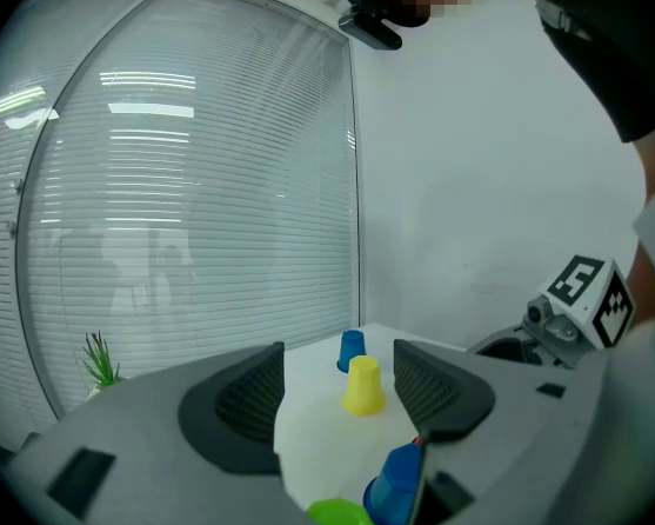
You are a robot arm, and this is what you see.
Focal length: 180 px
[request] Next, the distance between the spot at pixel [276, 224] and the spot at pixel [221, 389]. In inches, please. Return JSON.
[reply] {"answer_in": 19.3}
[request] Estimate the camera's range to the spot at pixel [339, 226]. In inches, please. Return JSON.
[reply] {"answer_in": 24.8}
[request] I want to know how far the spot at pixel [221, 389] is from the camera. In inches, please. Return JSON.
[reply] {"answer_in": 1.8}
